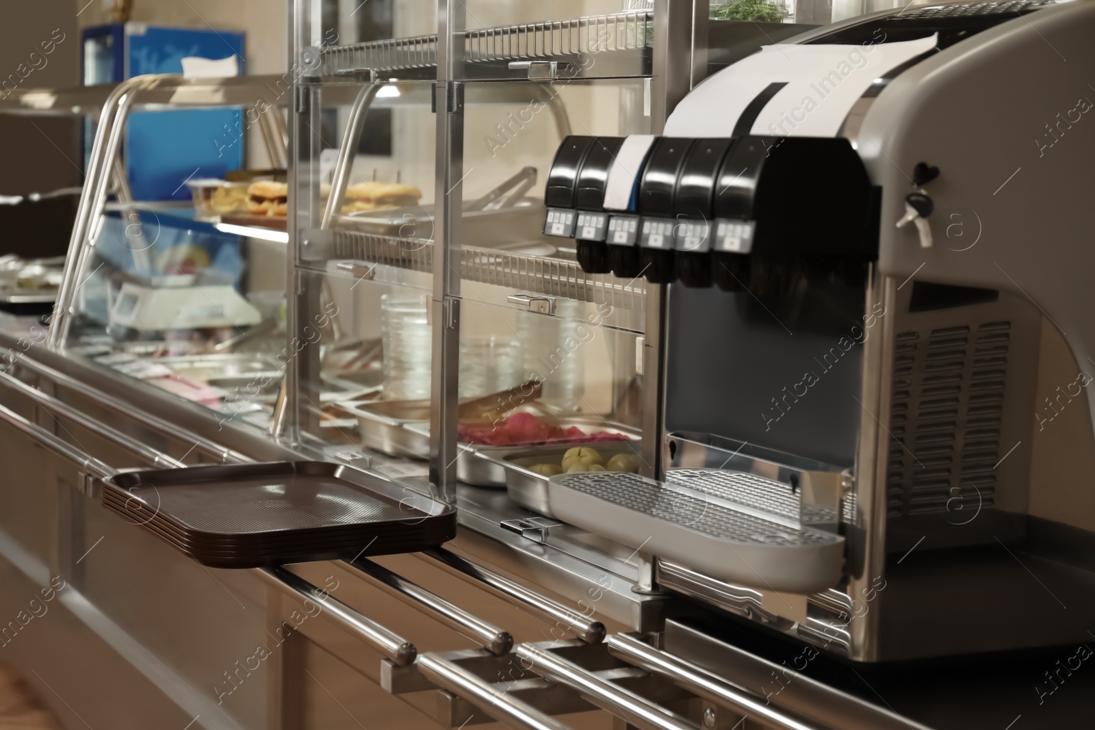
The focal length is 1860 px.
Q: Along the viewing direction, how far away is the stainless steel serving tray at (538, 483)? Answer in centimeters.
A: roughly 353.8 cm
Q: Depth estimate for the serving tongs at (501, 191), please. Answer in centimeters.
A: roughly 377.1 cm
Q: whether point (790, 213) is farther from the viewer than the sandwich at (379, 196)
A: no
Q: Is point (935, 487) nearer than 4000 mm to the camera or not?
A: yes
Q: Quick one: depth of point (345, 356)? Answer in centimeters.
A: roughly 426.9 cm
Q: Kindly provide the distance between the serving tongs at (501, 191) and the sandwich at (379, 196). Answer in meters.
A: roughly 0.481 m
